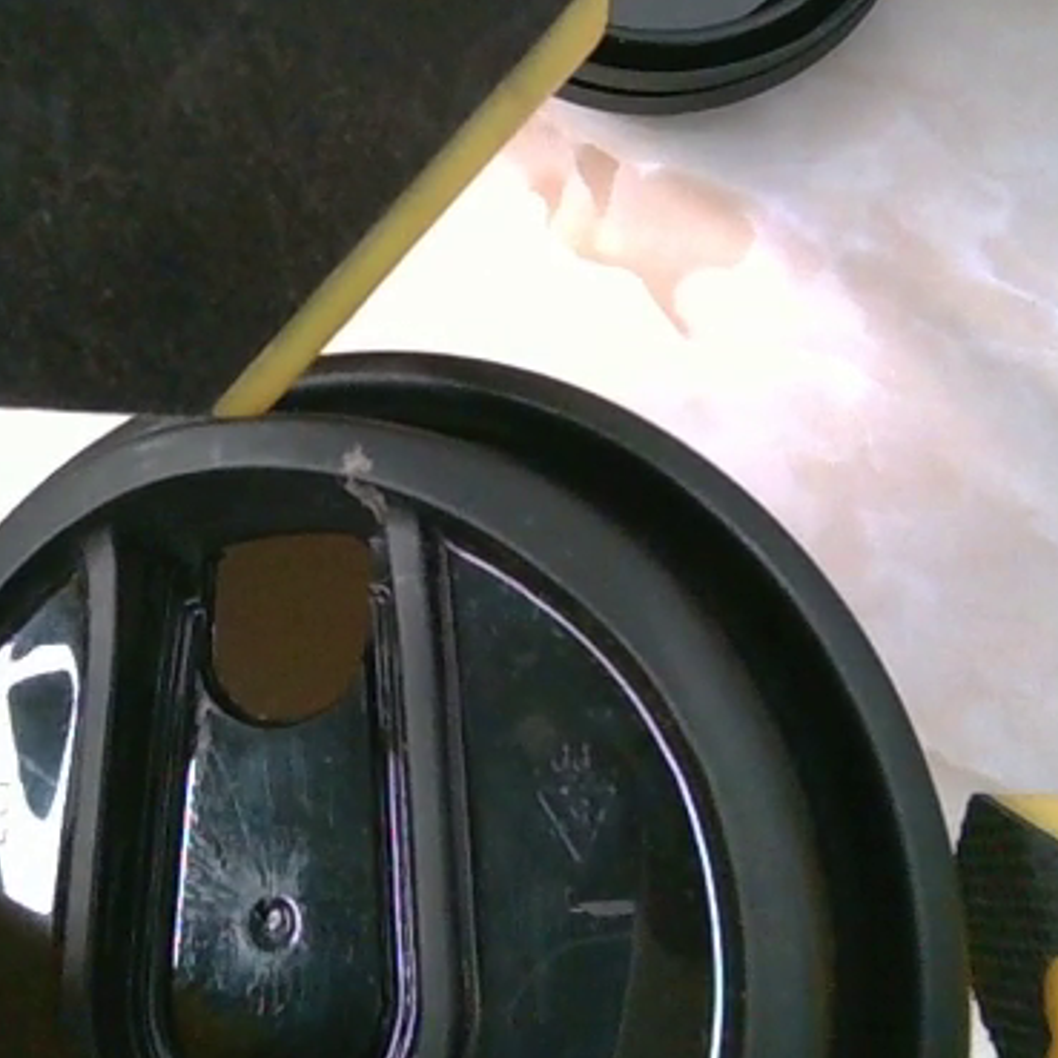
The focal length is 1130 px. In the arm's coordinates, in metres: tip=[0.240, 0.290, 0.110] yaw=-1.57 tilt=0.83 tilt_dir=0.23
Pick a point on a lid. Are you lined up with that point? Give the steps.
Lid: at (328, 761)
Spot straight below the gripper: (421, 853)
Gap right in the picture ≈ -0.005 m
Gap up in the picture ≈ 0.007 m
Picture right, in the arm's axes = (cos(yaw), sin(yaw)) = (cos(-1.57), sin(-1.57)) = (0.001, -1.000)
Picture up, in the arm's axes = (-sin(yaw), cos(yaw)) = (1.000, 0.001)
Move = gap right × picture right + gap up × picture up = -0.005 × (0.001, -1.000) + 0.007 × (1.000, 0.001) = (0.007, 0.005) m
Goal = tip + move = (0.240, 0.290) + (0.007, 0.005) = (0.247, 0.295) m
Distance to move = √(0.007² + 0.005²) = 0.009 m
Lined up (within 0.02 m)? 0.009 < 0.02, so yes
